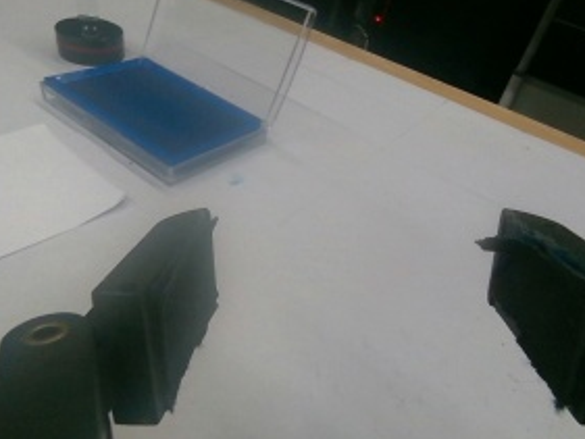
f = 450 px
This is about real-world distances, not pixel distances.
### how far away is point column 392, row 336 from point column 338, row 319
2.7 cm

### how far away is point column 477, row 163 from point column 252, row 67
19.1 cm

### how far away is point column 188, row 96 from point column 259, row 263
16.2 cm

